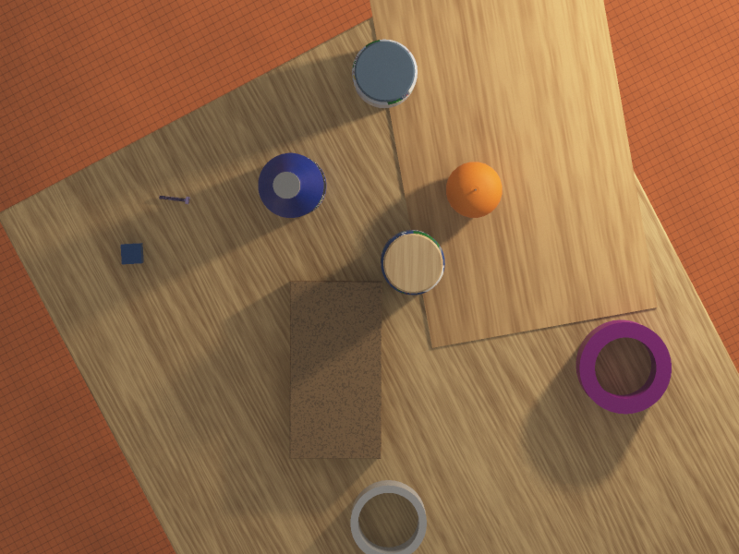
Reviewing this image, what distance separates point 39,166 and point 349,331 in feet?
3.04

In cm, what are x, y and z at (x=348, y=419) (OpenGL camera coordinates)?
(-2.6, -17.7, -263.8)

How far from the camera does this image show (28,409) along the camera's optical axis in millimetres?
3392

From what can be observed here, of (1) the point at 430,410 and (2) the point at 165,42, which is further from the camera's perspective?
(2) the point at 165,42

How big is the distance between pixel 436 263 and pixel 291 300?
19.7 cm

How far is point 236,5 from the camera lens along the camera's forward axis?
11.041ft

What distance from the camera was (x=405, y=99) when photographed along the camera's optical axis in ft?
8.54

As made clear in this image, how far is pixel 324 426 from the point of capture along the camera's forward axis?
2.64 meters

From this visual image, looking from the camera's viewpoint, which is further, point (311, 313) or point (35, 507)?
point (35, 507)

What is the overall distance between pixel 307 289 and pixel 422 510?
309 millimetres

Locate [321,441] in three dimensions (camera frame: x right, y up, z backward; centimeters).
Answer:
(-5.9, -20.5, -263.9)

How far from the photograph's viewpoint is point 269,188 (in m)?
2.44

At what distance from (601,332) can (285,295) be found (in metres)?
0.40

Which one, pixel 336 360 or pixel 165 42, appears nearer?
pixel 336 360

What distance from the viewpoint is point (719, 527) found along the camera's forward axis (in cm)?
267.7

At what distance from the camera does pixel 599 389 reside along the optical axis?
8.603ft

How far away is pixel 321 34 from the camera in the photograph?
11.046 ft
